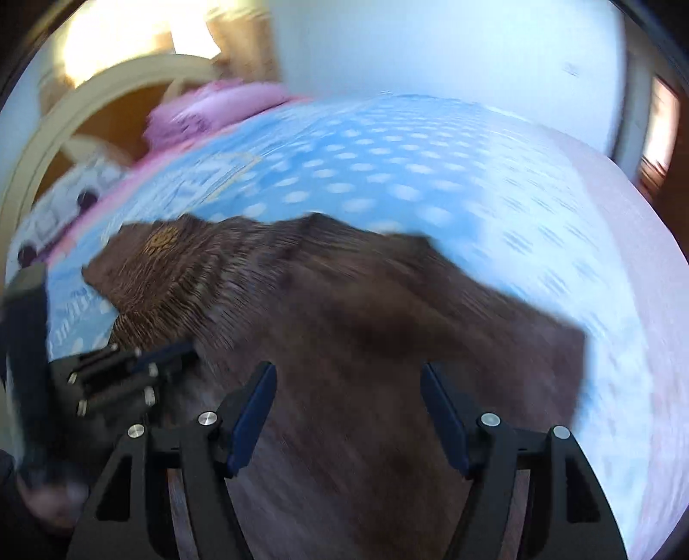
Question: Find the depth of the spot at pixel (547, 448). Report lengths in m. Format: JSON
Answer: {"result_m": 0.055}

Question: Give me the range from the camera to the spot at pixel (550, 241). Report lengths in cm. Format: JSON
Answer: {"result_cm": 22.9}

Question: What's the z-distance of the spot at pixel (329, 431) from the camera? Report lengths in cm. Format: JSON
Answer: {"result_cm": 13.3}

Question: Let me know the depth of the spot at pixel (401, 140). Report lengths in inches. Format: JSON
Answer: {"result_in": 17.5}

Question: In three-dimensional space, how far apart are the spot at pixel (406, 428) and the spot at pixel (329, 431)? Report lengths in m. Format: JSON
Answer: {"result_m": 0.043}

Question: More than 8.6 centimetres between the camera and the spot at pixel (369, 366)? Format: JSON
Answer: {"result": true}

